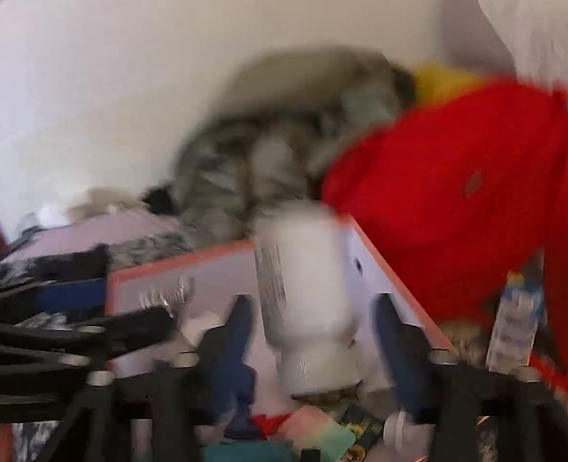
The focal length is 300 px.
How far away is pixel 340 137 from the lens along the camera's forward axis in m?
0.486

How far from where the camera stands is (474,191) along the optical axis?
0.359 metres

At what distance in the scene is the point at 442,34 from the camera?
645 millimetres

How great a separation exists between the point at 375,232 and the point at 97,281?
1.719ft

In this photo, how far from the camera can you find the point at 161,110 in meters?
0.702

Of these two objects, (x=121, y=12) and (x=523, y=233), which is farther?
(x=121, y=12)

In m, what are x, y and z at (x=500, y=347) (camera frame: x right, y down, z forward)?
(0.315, 0.176, 0.332)

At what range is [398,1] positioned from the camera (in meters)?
0.591

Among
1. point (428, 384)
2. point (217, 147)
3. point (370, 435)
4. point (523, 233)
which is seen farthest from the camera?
point (217, 147)

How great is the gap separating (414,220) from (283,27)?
577mm

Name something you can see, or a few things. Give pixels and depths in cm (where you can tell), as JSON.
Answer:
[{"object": "white bottle", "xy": [305, 300]}, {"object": "box", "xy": [204, 265], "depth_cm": 40.0}]

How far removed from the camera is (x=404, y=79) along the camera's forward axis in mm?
603

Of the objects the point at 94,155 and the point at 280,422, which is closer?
the point at 280,422

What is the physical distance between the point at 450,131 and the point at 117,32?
804 millimetres

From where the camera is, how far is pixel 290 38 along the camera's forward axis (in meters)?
0.643

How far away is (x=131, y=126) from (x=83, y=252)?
0.357m

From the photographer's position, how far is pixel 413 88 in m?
0.604

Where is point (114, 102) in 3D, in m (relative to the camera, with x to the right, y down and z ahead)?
(-0.471, -0.341, 0.665)
